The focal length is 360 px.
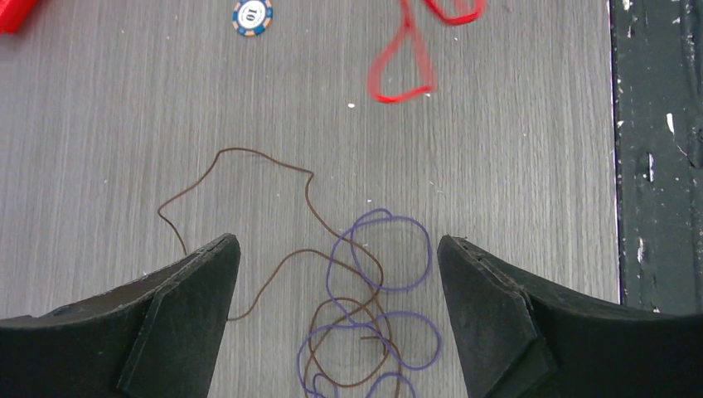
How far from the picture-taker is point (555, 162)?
25.5 cm

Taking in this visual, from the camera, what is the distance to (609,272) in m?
0.240

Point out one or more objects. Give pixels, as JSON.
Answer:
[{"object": "purple cable", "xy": [392, 288]}, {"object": "brown cable", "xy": [249, 150]}]

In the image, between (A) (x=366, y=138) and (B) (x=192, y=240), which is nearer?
(A) (x=366, y=138)

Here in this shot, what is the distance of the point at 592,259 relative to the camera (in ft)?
0.798

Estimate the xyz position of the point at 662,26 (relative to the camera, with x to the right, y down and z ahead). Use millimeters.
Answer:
(217, -121, 248)

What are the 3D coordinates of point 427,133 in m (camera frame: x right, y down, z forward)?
(0.059, -0.051, 0.279)

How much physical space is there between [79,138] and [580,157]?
17.96 inches

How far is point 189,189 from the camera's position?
1.064ft

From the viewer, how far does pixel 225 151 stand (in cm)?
32.0

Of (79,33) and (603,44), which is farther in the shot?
(79,33)

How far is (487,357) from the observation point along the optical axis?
0.102 meters

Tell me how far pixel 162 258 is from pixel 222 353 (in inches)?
4.01

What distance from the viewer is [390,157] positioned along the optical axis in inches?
11.19

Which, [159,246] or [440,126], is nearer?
[440,126]

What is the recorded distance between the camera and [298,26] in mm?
317

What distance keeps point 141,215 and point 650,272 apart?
409mm

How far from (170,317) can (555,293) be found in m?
0.095
